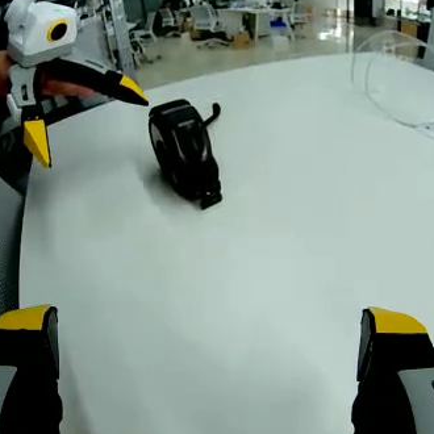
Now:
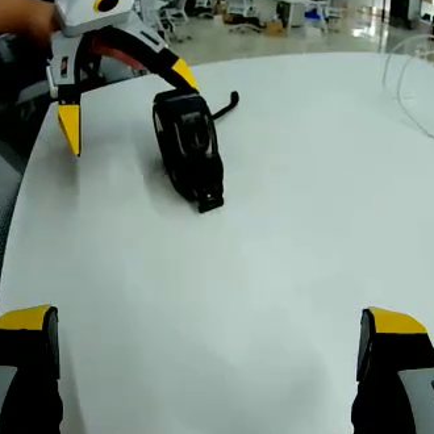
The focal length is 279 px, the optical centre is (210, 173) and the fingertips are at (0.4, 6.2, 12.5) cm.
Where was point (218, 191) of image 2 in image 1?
[216, 188]
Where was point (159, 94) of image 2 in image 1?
[155, 107]
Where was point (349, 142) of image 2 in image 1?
[325, 136]
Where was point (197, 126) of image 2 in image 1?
[194, 132]
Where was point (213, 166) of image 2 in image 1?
[209, 167]
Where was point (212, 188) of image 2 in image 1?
[210, 186]
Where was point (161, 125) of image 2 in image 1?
[159, 135]
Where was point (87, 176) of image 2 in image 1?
[88, 188]
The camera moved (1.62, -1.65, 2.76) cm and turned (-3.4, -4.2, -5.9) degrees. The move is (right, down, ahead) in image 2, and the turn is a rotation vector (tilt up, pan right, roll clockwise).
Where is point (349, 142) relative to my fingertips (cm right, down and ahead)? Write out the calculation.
In image 1: (325, 136)
Lens distortion: too large to triangulate
Depth ≈ 31.0 cm
Right of the camera ≈ 17.0 cm
Down from the camera ≈ -3.8 cm
From the fingertips = (right, down, depth) − fingertips = (17.0, -3.8, 31.0) − (0.4, 6.2, 12.5) = (16.6, -10.0, 18.5) cm
Between the fingers? no
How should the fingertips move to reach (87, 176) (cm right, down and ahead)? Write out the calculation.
In image 1: (88, 188)
Lens distortion: small
Without the rotation = (88, 188) rotated by (3.4, 4.2, 5.9) degrees = (112, 160)
Shift in x = 112 − 87 = 25 px
Pixels from centre = 112 − 210 = -98 px
Depth = (focal length × move right − pixels from centre × move ahead) ÷ shift = (279 × 1.62 − (-98) × 2.76) ÷ 25 = (451.98 − (-270.48)) ÷ 25 = 722.46 ÷ 25 = 28.9 cm
Right of the camera ≈ -13.6 cm
Down from the camera ≈ 0.4 cm
From the fingertips = (right, down, depth) − fingertips = (-13.6, 0.4, 28.9) − (0.4, 6.2, 12.5) = (-14.0, -5.8, 16.4) cm
Between the fingers? no
